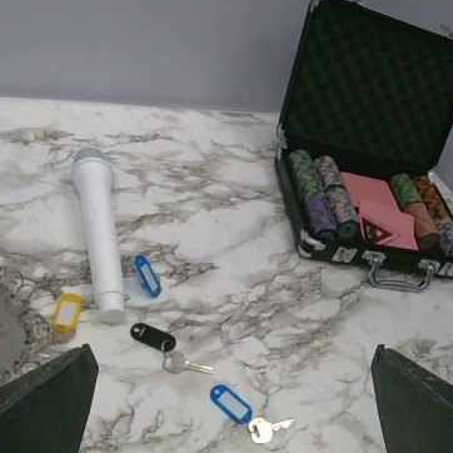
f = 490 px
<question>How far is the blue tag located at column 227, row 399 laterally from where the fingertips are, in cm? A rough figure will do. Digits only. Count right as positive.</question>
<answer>-2</answer>
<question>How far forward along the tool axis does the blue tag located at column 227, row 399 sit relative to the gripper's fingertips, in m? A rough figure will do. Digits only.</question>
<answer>0.16</answer>
